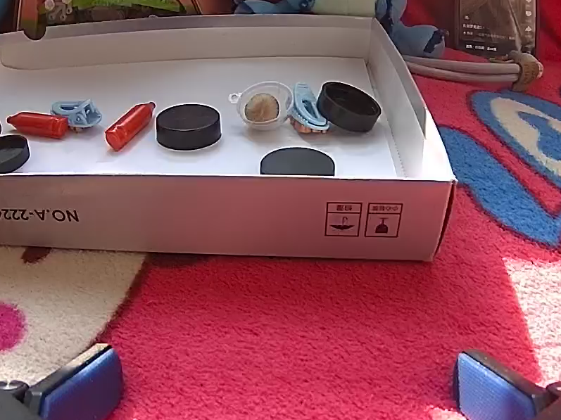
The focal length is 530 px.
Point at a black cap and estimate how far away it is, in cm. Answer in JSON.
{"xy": [186, 128], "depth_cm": 25.3}
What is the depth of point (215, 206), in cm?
17.8
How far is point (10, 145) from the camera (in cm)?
24.7
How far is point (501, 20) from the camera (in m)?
0.401
